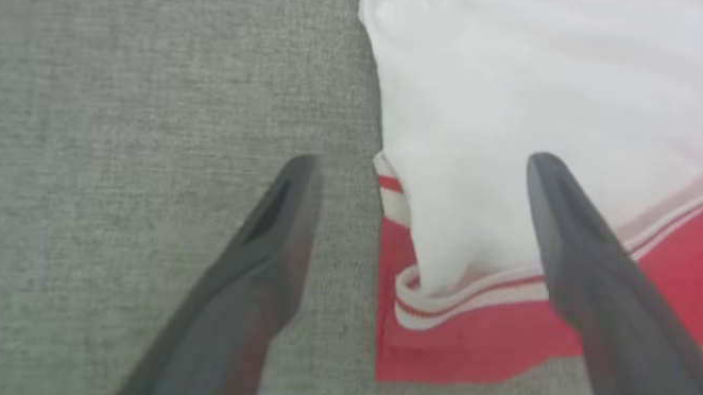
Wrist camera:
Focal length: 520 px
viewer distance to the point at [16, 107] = 15.2 centimeters
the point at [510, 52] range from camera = 15.3 centimeters
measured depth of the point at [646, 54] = 14.9 centimeters
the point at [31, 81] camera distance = 15.2 centimeters
